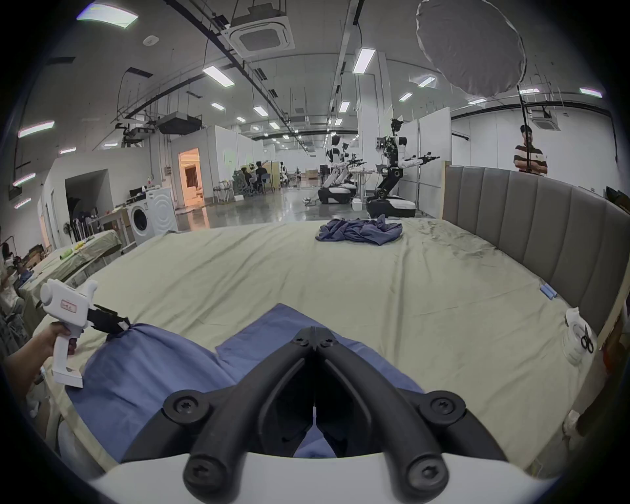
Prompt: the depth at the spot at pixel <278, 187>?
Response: 715.4 cm

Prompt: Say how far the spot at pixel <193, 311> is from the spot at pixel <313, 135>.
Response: 815.3 cm

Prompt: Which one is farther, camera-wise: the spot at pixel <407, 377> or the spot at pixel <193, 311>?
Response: the spot at pixel <193, 311>

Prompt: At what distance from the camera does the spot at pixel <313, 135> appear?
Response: 678.4 cm

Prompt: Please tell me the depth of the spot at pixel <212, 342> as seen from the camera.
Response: 27.7 cm

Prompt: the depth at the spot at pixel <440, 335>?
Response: 26.8 cm

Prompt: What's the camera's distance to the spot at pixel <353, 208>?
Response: 349.2 cm

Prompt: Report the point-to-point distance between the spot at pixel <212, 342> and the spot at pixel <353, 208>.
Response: 349.7 cm

